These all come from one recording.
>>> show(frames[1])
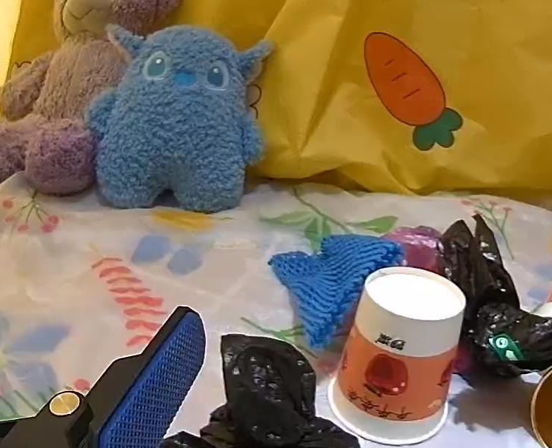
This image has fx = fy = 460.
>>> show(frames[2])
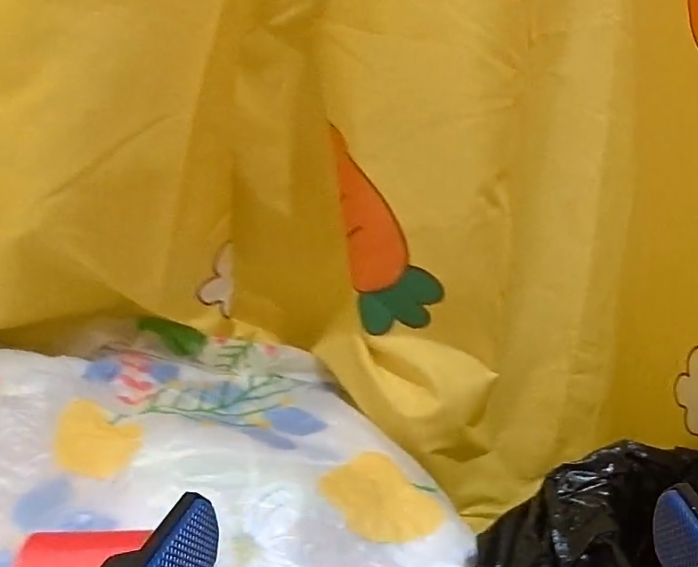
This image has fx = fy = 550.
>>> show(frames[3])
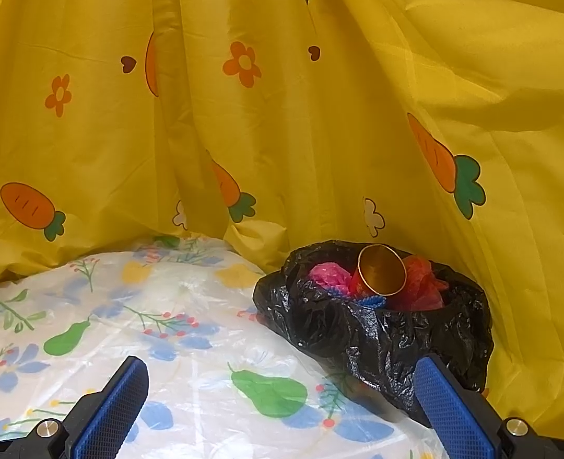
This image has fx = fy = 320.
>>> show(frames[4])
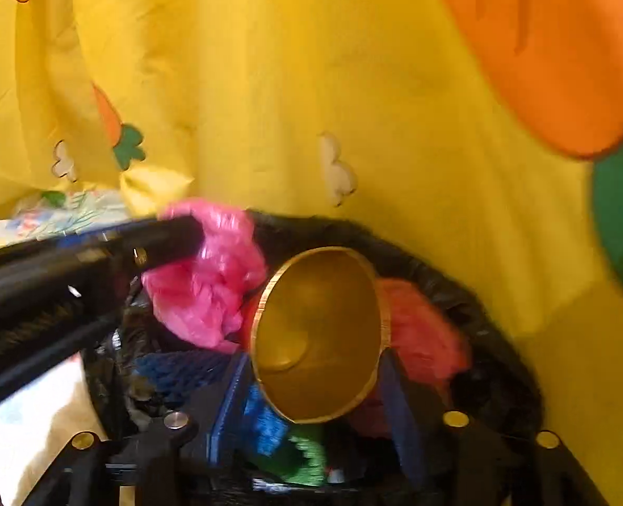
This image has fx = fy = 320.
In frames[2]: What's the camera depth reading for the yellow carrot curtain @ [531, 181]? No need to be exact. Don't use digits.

three hundred fifty-four millimetres

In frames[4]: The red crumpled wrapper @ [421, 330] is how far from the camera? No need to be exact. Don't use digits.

one hundred fifty-four millimetres

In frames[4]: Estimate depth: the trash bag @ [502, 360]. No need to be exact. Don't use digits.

one hundred fifty-one millimetres

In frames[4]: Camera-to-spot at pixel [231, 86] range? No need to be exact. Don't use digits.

three hundred nine millimetres

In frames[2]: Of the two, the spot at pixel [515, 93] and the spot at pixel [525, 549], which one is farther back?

the spot at pixel [515, 93]

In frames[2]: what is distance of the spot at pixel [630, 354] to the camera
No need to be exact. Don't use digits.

three hundred seventy-six millimetres

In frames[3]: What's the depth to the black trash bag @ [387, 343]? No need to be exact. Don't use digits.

two hundred eighty-seven millimetres

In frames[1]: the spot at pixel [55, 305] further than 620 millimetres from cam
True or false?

false

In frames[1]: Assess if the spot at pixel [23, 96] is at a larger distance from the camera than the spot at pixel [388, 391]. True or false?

true

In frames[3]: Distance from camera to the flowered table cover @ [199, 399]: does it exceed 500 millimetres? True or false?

false

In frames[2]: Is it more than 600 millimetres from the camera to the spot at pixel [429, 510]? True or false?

false

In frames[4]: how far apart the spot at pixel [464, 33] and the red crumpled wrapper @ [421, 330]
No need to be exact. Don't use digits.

one hundred forty-seven millimetres

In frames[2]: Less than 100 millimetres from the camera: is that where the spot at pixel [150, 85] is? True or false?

false

